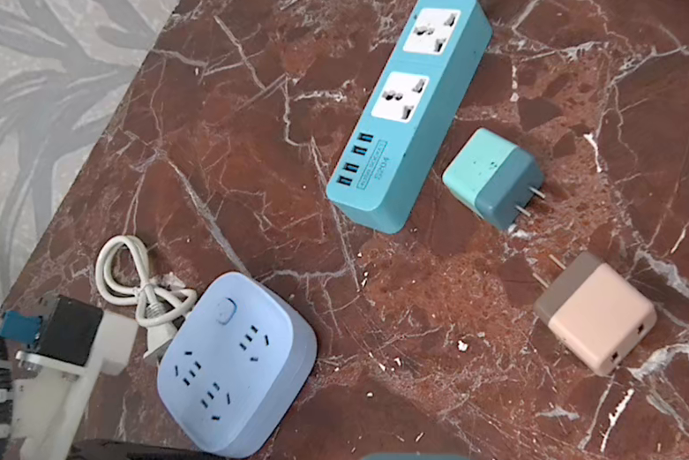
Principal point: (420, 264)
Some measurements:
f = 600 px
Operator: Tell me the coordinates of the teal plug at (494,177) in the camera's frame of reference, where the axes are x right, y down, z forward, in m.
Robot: (0.052, -0.055, 0.346)
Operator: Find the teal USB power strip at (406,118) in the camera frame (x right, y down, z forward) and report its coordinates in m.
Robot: (0.001, -0.098, 0.391)
